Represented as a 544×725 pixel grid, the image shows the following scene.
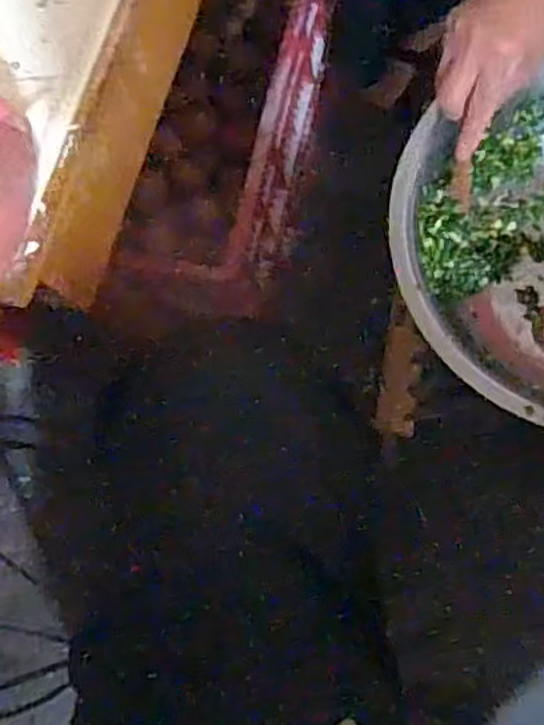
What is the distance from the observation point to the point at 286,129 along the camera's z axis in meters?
0.84

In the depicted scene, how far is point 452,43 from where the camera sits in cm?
56.7

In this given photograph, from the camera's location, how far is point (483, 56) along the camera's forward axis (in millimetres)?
550

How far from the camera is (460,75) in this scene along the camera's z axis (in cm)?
57.0

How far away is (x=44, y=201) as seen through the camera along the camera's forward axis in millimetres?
456

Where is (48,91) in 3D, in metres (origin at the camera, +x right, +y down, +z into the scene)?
(-0.126, -0.158, 0.463)

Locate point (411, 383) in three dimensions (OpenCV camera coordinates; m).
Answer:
(0.124, 0.017, 0.647)

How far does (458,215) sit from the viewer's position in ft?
2.03

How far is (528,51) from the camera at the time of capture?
55.6 centimetres

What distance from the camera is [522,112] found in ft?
2.17

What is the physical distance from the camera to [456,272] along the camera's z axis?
641 mm
